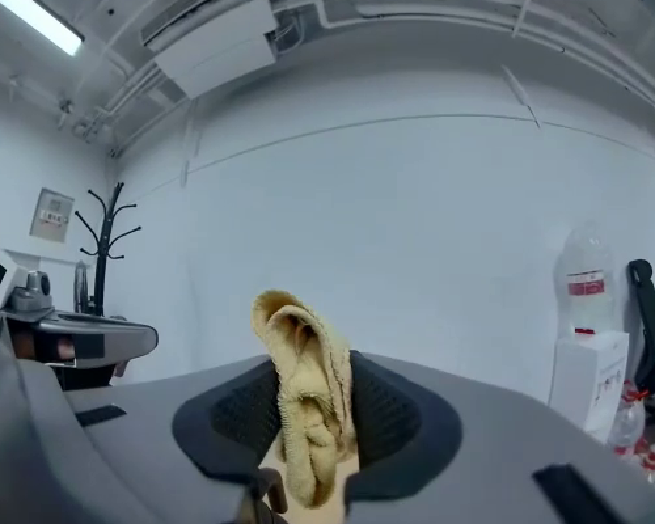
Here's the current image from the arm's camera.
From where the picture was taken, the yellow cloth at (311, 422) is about 91 millimetres away.
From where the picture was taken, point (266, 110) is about 1341 millimetres away.
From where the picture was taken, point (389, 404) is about 71 millimetres away.
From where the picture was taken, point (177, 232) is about 1306 millimetres away.
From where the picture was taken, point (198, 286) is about 1164 millimetres away.
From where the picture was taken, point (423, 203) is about 950 millimetres away.
